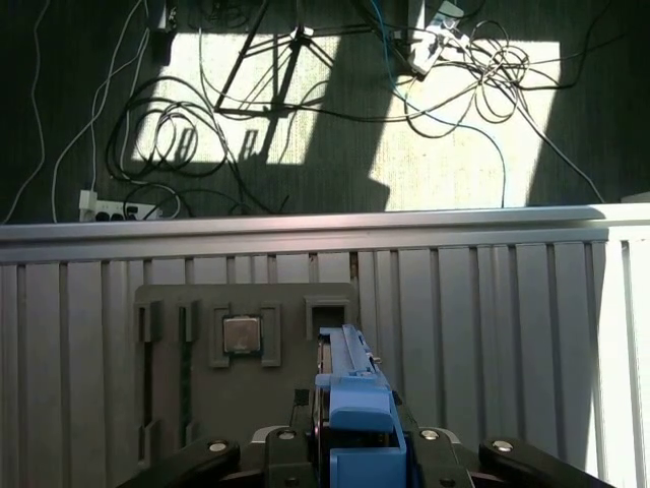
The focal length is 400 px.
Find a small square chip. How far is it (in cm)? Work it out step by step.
Position in the image: (242, 332)
Edges: (223, 334), (260, 334)
Span in pixels = 260 - 223 = 37 px
Actual span ≈ 3.3 cm
Depth = focal length * actual span / span in pixels = 400 * 3.3 / 37 = 35.7 cm
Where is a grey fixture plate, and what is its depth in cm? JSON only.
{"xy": [183, 397], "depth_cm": 36.4}
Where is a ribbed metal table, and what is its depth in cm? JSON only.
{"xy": [489, 305], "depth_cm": 40.0}
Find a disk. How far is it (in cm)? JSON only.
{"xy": [355, 377], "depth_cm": 13.1}
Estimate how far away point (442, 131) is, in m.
1.28
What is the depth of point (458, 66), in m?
1.29
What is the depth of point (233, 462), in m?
0.10
